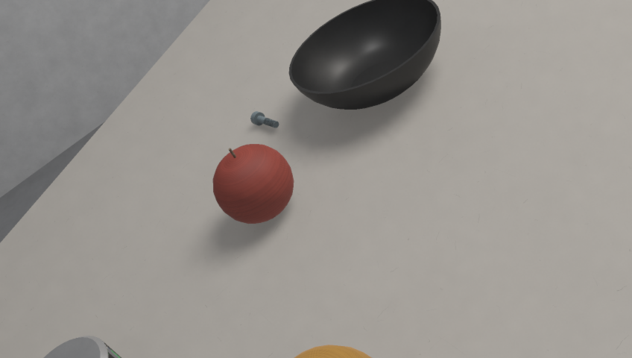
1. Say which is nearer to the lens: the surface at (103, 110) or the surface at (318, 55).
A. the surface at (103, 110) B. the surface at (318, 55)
B.
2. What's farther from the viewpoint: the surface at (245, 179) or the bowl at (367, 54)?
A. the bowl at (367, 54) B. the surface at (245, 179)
A.
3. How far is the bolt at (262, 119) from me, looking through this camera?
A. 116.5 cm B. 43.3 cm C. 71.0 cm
C.
